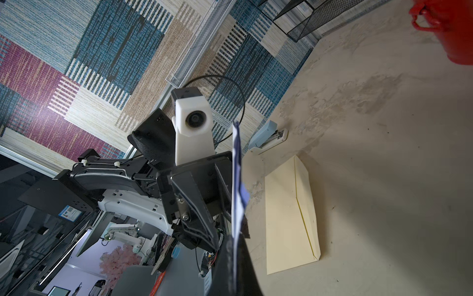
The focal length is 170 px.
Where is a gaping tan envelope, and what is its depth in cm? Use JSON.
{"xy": [293, 248], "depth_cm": 29.3}
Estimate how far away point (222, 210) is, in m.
0.22
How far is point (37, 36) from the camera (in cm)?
57.4
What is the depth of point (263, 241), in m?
0.36
